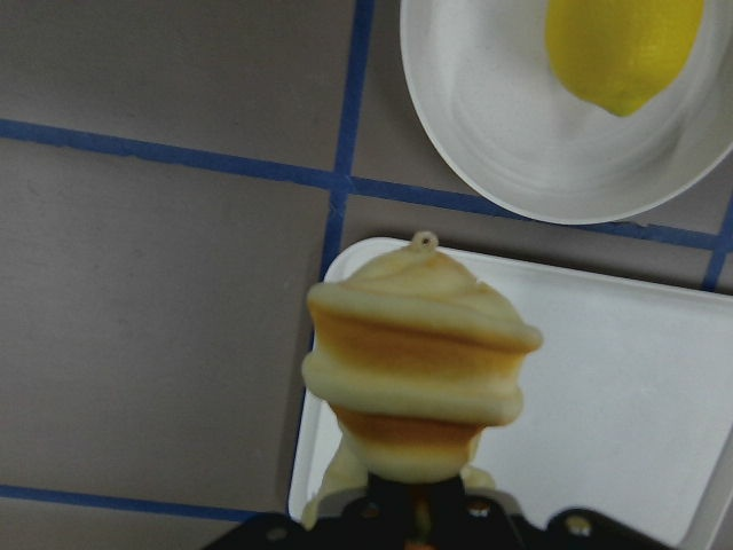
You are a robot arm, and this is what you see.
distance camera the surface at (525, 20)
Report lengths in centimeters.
About 28.3 centimeters.
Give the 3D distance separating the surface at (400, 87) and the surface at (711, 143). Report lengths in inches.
I'd say 6.8 inches.
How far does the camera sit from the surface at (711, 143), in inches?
About 11.4 inches from the camera.
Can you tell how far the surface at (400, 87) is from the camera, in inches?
It's roughly 11.5 inches from the lens.
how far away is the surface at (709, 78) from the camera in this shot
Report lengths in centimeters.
Somewhere near 29.3 centimeters.
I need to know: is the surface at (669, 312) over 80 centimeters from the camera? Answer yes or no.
no
